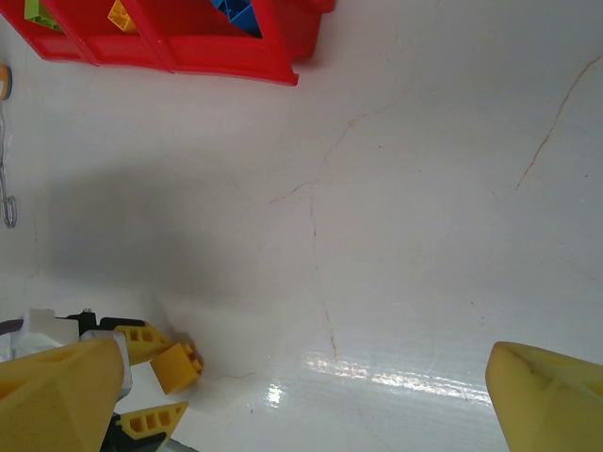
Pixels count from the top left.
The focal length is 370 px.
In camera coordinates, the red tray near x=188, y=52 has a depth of 26.3 centimeters.
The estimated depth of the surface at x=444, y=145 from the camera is 20.4 centimeters.
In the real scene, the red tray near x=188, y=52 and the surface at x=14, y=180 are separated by 46.1 centimeters, point to point.
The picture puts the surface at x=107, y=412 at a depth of 8.9 centimeters.
